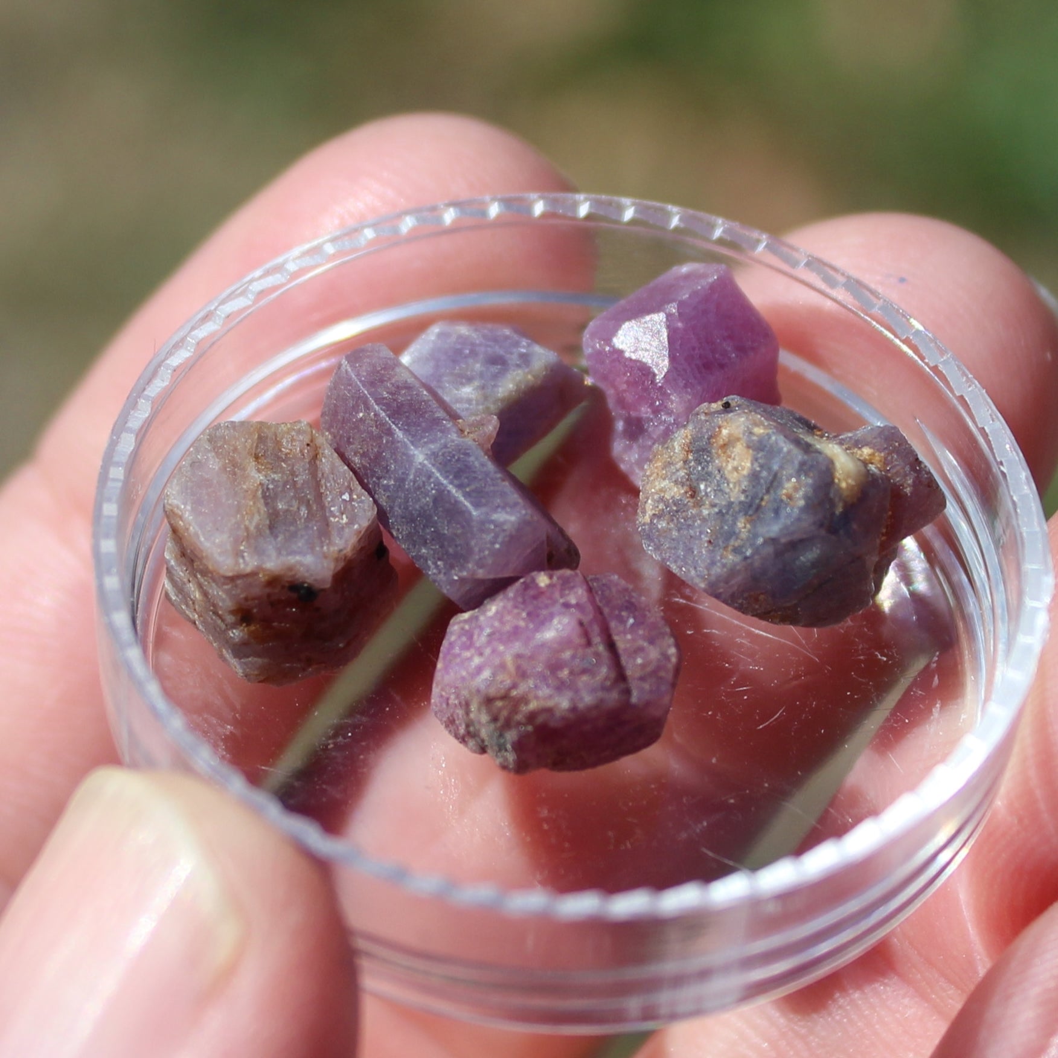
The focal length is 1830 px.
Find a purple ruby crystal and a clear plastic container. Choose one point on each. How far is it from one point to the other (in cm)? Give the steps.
Purple ruby crystal: at (782, 511), depth ≈ 9.0 cm
Clear plastic container: at (753, 713), depth ≈ 9.9 cm
Difference across the image ≈ 1.1 cm
Depth difference = 9.9 - 9.0 = 0.9 cm
Distance = sqrt(difference across the image^2 + depth difference^2) = sqrt(1.1^2 + 0.9^2) = 1.4 cm
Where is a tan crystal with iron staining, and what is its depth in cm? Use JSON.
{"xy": [274, 551], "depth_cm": 9.0}
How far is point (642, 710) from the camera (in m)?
0.088
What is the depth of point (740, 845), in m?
0.094
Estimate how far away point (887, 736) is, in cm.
10.0
